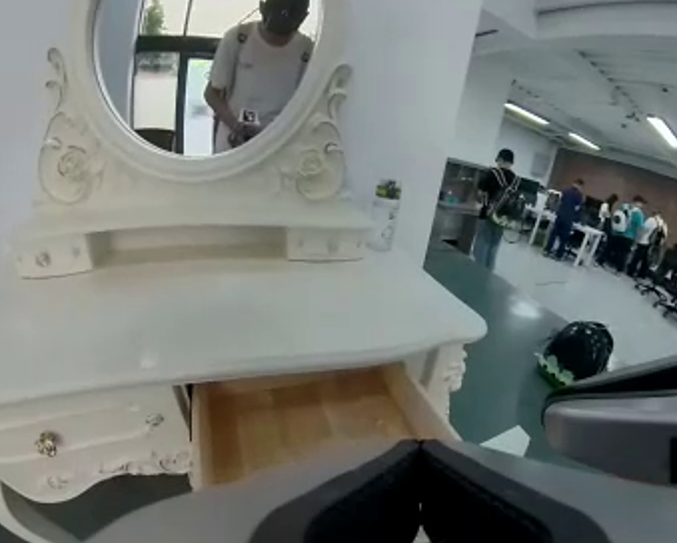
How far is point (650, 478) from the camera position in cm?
5.2

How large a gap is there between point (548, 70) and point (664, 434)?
490.2 centimetres

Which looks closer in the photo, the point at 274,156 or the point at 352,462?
the point at 352,462

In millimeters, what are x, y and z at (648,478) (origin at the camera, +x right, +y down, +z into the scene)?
(100, 71, 53)

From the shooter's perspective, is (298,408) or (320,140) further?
(320,140)

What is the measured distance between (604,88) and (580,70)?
0.578m

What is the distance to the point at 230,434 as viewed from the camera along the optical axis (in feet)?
1.349

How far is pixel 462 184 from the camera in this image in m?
3.898

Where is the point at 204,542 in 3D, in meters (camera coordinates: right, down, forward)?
(-0.033, 0.056, 0.051)

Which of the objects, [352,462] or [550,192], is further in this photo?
[550,192]

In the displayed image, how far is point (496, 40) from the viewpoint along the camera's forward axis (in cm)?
256.2

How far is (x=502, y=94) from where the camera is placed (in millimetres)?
3609

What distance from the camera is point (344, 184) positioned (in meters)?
0.730

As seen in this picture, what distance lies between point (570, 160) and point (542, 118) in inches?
40.83

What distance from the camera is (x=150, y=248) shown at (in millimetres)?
646

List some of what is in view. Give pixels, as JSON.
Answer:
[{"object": "oval mirror", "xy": [204, 22]}, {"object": "small closed drawer", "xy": [46, 440]}]

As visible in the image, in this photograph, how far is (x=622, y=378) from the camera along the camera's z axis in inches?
3.94

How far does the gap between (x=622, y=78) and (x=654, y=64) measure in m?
0.703
